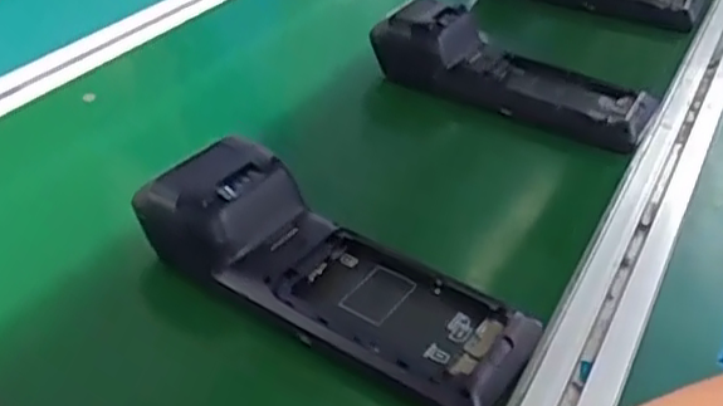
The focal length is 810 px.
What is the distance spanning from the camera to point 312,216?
46.4 centimetres

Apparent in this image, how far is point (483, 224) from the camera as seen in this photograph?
3.130 feet

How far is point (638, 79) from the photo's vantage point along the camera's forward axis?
83.4cm

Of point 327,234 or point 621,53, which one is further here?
point 621,53

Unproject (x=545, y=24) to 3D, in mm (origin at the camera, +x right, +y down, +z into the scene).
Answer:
(186, -181, 814)

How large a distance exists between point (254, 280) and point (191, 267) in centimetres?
3.7

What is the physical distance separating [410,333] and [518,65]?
30.5cm

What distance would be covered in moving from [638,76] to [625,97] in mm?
242

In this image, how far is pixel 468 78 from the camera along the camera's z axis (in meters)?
0.620

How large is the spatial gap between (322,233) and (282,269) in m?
0.033

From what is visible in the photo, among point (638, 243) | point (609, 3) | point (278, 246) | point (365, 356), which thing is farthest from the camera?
point (609, 3)

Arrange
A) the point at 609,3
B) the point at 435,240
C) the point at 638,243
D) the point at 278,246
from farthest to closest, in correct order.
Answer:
the point at 435,240
the point at 609,3
the point at 638,243
the point at 278,246

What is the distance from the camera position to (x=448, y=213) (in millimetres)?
974

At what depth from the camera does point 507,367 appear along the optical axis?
403 mm

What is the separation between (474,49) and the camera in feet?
2.078

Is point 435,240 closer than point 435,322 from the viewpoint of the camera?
No

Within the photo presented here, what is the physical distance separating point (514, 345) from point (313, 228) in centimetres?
12.9

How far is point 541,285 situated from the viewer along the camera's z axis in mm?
998

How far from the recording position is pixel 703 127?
0.647 meters

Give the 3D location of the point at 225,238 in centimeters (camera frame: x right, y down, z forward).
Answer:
(-7.3, 1.9, 43.4)

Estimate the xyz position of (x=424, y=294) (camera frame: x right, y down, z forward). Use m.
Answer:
(0.034, 0.050, 0.440)

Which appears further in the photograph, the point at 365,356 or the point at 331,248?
the point at 331,248

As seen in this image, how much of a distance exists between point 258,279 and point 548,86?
30.6cm
